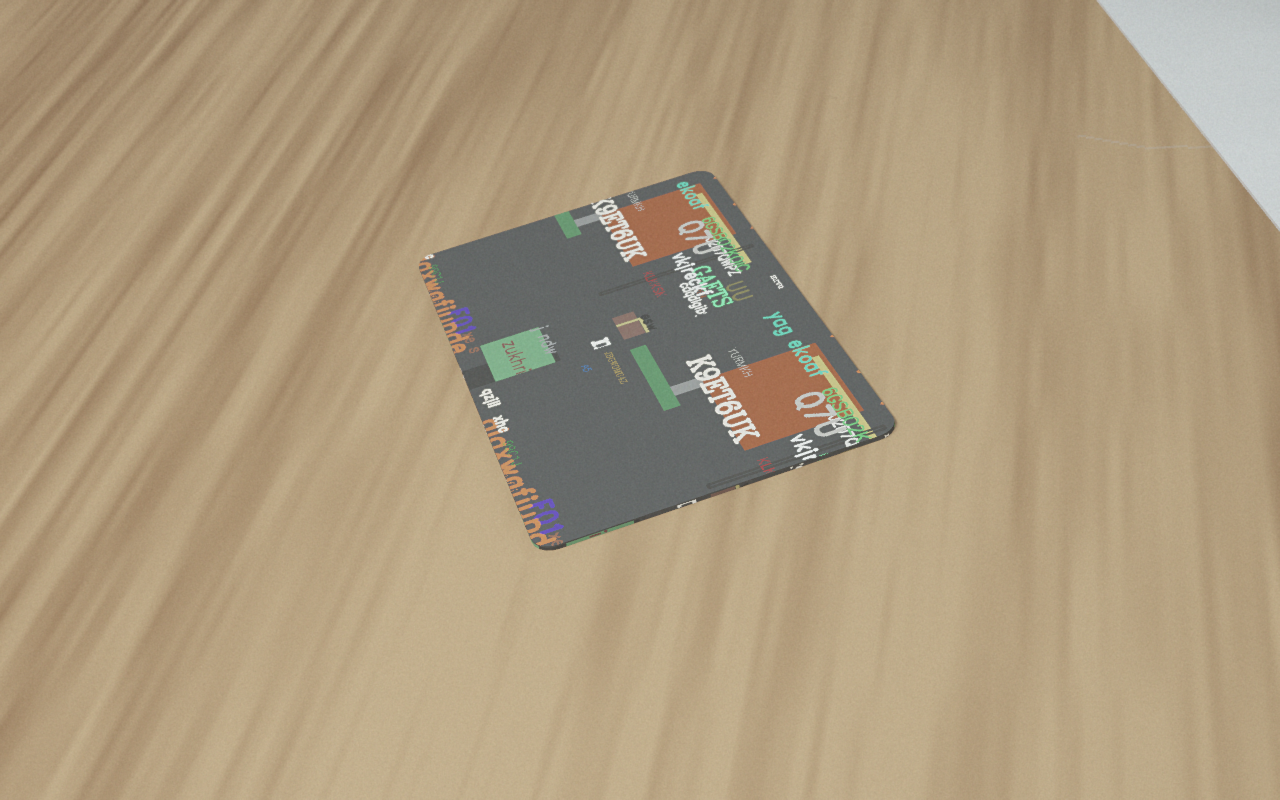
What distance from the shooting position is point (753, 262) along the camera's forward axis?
1.004 feet

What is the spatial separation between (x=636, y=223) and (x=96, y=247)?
0.346 feet

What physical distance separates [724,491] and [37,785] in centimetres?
9.8

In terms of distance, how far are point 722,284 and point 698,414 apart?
3.4 centimetres

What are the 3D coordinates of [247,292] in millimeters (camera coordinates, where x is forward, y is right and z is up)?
(329, -68, 19)

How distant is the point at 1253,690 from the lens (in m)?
0.22

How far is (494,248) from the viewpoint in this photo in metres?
0.32

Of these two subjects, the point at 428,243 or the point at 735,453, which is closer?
the point at 735,453

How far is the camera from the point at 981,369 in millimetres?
274

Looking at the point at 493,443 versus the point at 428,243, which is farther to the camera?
the point at 428,243

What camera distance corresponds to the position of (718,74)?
36.3 cm

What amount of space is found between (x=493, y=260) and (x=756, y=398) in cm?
6.6

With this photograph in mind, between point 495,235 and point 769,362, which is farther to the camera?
point 495,235

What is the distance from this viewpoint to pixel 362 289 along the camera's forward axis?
323 millimetres

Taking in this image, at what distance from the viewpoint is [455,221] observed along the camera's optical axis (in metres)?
0.34

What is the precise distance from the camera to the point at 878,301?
0.29 m

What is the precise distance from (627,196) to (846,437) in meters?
0.08

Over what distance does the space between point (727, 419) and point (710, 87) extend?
0.11 meters

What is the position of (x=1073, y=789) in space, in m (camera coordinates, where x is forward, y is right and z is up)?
(0.209, 0.048, -0.043)

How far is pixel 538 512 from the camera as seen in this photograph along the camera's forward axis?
0.26 metres

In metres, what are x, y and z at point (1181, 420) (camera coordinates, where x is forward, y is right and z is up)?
(0.256, 0.073, -0.003)
